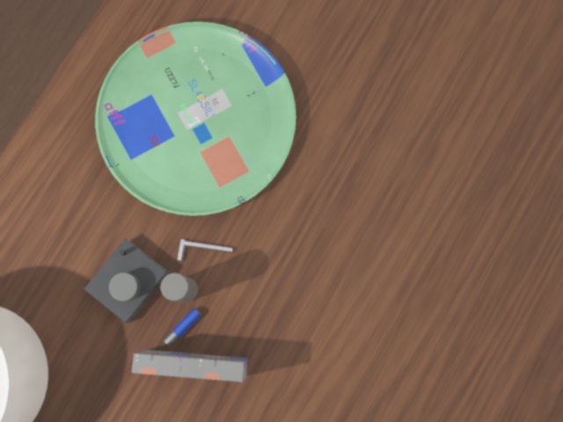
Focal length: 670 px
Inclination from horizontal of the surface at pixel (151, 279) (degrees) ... 1 deg
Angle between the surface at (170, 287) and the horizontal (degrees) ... 0 deg
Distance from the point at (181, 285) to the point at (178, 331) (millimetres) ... 77 mm
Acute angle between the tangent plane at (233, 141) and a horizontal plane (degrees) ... 0 deg
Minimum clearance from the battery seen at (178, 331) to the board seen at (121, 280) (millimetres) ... 38 mm
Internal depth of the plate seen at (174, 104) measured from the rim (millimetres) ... 11 mm
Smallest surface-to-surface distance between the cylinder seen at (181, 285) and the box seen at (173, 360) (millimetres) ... 50 mm
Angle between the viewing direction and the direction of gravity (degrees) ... 9 deg
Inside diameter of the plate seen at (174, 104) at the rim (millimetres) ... 202 mm
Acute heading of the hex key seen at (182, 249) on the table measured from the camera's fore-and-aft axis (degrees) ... 83 deg
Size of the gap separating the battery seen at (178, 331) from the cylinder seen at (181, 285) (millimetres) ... 8 mm
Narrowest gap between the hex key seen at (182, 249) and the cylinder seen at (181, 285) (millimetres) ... 17 mm
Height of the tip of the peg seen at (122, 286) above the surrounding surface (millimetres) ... 18 mm
